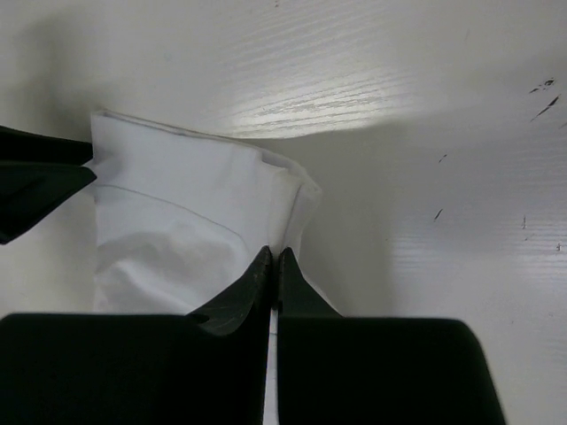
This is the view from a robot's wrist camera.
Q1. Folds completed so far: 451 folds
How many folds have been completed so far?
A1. 451 folds have been completed so far.

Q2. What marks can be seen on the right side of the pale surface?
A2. There are several small dark scuffs or chips on it.

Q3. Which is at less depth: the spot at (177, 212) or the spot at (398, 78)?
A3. the spot at (398, 78)

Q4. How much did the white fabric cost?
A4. Can't tell from the photo.

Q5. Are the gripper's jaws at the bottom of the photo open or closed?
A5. The gripper's jaws look closed, with their tips together.

